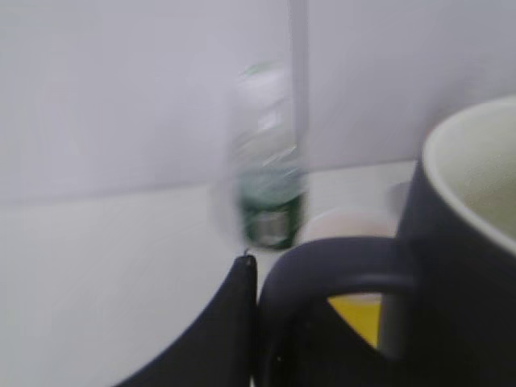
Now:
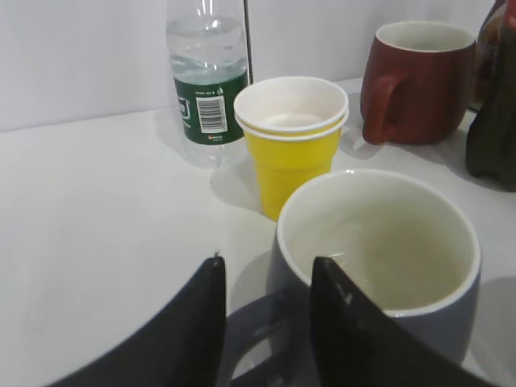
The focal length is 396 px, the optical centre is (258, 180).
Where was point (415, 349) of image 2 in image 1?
on the gripper
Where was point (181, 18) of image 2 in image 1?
[250, 138]
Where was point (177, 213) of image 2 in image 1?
hidden
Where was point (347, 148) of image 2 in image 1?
hidden
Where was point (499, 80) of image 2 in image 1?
out of view
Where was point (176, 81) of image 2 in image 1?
[240, 191]
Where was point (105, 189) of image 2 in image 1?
[162, 282]
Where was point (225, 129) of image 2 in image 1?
[282, 237]
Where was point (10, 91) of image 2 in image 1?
[77, 163]
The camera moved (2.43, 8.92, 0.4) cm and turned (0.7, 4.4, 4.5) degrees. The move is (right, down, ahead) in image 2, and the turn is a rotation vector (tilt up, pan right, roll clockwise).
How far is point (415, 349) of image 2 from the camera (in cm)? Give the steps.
Same point in image 1: it moves with the camera, so can't triangulate
Depth by eye ≈ 7.2 cm
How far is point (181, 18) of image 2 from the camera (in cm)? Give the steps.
Same point in image 1: (250, 138)
Lens distortion: small
Without the rotation = (250, 138) rotated by (-0.7, -4.4, -4.5) degrees = (216, 145)
Shift in y = 145 - 18 = 127 px
Pixels from centre = 145 - 180 = -35 px
Depth = (focal length · move down - pixels from centre · move ahead) / shift = (396 · 8.92 - (-35) · 0.4) / 127 = (3532.32 - (-14)) / 127 = 3546.32 / 127 = 27.9 cm
